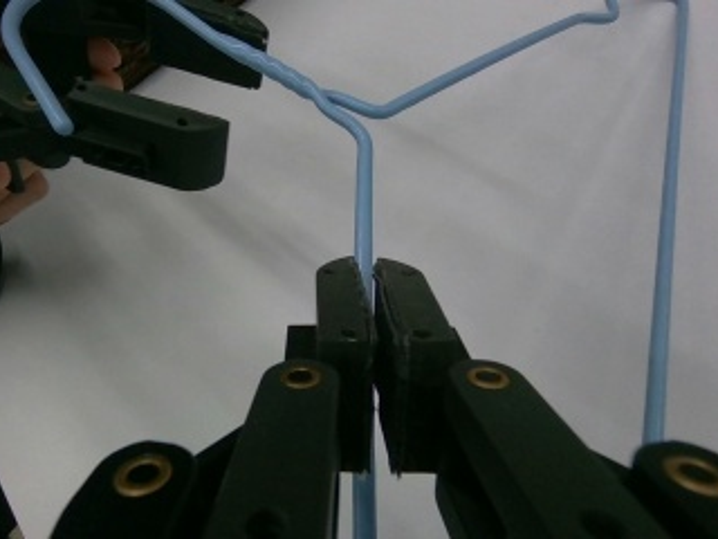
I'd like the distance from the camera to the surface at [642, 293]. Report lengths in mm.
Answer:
around 187 mm
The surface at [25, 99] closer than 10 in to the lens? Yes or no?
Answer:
yes
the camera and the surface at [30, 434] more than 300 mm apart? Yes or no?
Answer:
no
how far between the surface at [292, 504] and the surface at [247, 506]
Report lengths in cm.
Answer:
around 0.4 cm
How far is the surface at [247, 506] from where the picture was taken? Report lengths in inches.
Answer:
around 1.8 in
